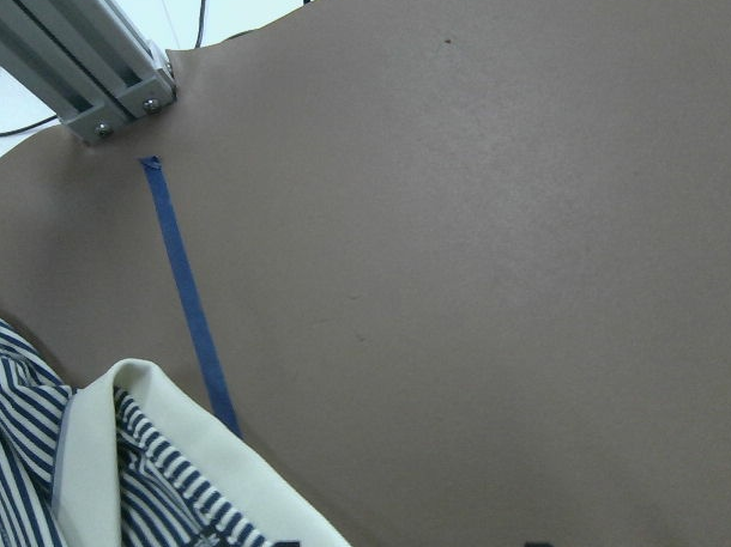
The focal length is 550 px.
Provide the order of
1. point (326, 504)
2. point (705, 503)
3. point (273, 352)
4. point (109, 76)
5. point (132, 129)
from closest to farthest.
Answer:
1. point (705, 503)
2. point (326, 504)
3. point (273, 352)
4. point (109, 76)
5. point (132, 129)

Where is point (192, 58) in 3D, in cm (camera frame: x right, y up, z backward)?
(-10.9, 13.5, -34.6)

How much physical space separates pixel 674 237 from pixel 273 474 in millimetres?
206

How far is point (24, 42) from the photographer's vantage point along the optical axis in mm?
274

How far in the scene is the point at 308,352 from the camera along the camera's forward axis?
0.266 m

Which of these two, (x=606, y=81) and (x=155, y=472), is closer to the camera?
(x=155, y=472)

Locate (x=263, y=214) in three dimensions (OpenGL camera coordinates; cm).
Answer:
(-5.5, 3.2, -29.9)

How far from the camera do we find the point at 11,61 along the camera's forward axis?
0.910 feet

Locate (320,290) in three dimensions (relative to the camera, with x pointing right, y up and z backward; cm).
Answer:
(-2.2, -0.8, -27.6)

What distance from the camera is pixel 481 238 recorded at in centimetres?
26.7

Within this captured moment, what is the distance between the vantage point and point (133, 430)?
261 millimetres

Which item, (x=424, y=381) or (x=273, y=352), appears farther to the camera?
(x=273, y=352)

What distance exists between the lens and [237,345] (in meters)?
0.276

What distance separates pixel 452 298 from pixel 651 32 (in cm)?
17.7

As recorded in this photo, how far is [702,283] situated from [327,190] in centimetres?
18.1

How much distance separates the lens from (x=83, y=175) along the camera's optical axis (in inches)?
13.25

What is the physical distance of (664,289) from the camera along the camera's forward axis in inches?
9.46

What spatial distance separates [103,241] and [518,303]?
0.231 meters

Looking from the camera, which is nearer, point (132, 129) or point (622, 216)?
point (622, 216)

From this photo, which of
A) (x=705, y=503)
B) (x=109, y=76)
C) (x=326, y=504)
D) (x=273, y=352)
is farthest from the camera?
(x=109, y=76)

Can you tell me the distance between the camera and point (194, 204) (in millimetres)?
312

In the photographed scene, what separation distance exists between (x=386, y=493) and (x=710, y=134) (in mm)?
223

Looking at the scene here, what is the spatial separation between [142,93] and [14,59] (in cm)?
6.5
